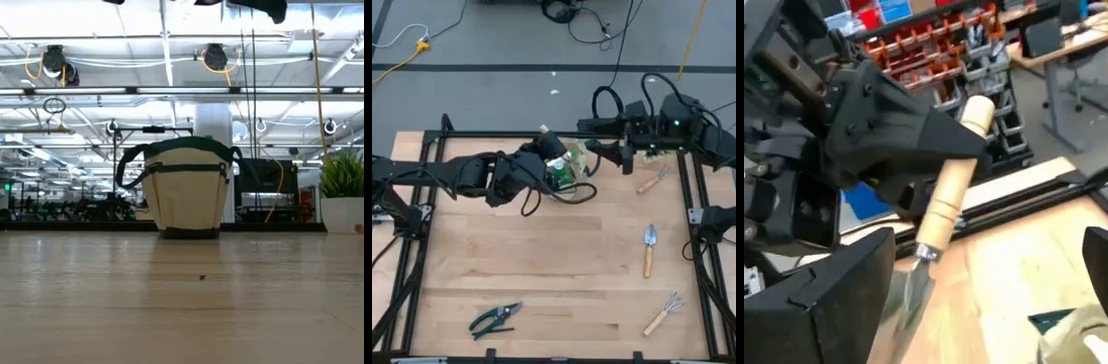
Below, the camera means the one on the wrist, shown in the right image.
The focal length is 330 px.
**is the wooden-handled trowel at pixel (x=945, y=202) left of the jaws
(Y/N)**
Y

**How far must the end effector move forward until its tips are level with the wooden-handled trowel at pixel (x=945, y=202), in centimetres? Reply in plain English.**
The forward offset of the wooden-handled trowel at pixel (x=945, y=202) from the gripper's fingertips along the gripper's pointing direction is 6.1 centimetres.

